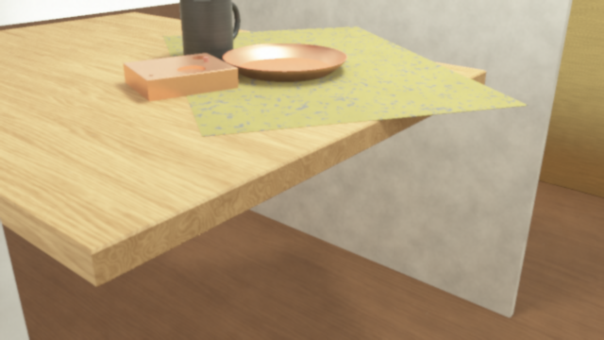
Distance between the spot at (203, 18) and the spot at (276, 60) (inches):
4.9
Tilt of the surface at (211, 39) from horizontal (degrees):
90
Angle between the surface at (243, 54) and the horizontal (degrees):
44
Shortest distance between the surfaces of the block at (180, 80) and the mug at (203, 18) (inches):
1.8
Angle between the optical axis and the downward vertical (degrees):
66
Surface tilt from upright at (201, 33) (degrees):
0
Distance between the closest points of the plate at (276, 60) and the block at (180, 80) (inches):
0.4
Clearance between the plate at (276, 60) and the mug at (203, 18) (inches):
0.5
